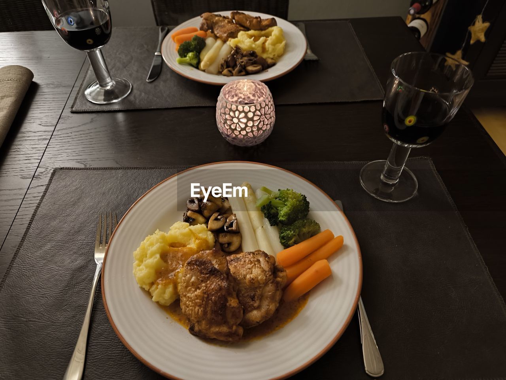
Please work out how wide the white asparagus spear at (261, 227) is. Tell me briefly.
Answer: To fit around the white asparagus spear at (261, 227), the fingers should spread 0.7 inches.
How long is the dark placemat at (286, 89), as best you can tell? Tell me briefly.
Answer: Lengthwise, the dark placemat at (286, 89) comes in at around 18.1 inches.
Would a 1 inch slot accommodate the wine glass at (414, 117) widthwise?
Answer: Nope.
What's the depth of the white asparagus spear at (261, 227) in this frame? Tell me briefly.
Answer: From the viewpoint of this photo, the white asparagus spear at (261, 227) is 20.3 inches away.
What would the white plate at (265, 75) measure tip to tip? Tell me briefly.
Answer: Along its longest axis, the white plate at (265, 75) measures 8.8 inches.
